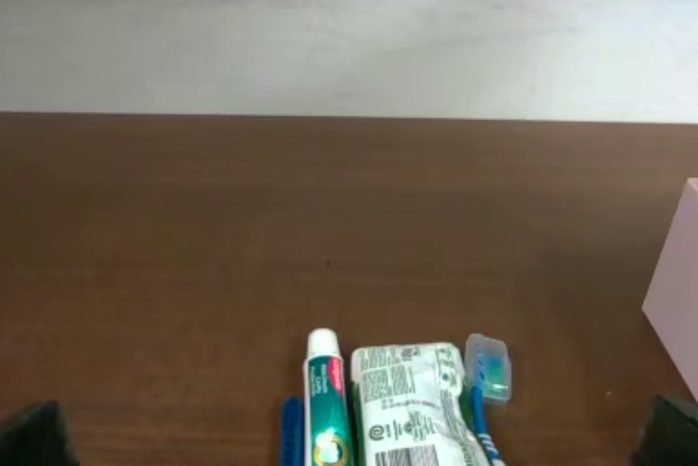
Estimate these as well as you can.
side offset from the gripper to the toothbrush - right: 2.7 inches
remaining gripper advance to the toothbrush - 7.2 inches
